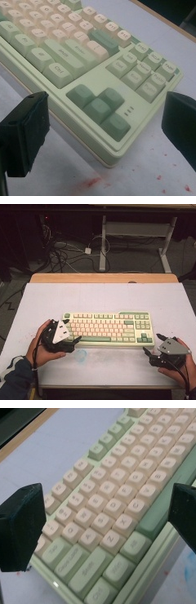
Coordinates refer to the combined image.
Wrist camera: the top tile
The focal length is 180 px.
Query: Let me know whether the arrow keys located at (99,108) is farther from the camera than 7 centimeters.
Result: yes
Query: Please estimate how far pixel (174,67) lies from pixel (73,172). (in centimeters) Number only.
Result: 15.4
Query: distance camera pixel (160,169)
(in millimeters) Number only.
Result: 160
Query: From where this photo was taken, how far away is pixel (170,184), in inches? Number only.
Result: 6.1
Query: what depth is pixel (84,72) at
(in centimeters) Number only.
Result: 17.0
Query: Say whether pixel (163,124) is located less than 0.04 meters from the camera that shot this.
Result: no
